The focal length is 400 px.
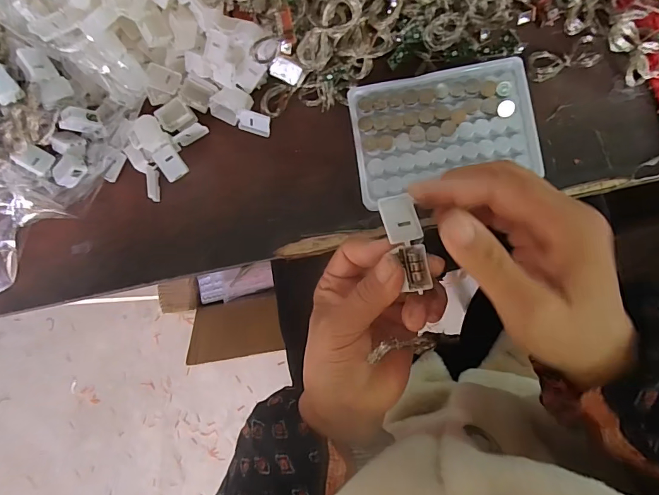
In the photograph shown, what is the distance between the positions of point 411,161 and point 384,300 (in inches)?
5.08

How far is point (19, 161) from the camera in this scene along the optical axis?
0.334 m

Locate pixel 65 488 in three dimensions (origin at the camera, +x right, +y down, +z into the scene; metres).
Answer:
(-0.728, 0.664, 1.099)

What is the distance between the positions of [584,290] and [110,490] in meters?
1.285

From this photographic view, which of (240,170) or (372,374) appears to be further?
(240,170)

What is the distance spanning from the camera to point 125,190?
0.356 meters

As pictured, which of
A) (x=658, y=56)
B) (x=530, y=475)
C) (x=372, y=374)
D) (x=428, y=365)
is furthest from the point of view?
(x=428, y=365)

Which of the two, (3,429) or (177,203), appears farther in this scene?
(3,429)

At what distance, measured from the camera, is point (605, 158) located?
0.996 ft

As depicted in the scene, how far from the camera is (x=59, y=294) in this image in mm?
354

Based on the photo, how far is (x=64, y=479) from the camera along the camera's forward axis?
1098 mm

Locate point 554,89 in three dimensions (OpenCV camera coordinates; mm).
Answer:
(177, -125, 314)

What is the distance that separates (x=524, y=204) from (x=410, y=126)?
0.439ft

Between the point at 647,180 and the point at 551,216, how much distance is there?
0.605 ft

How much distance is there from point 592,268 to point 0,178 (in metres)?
0.431

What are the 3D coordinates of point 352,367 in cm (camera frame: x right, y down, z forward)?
(1.3, 7.0, 23.3)

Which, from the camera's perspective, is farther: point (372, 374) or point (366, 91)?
point (366, 91)

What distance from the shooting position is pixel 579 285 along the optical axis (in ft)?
0.593

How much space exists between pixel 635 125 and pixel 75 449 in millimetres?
1386

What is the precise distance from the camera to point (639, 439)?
0.648 feet

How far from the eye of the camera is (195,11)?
304 mm

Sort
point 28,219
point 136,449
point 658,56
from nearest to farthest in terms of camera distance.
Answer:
point 658,56, point 28,219, point 136,449

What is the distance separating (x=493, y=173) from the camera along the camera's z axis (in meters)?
0.200
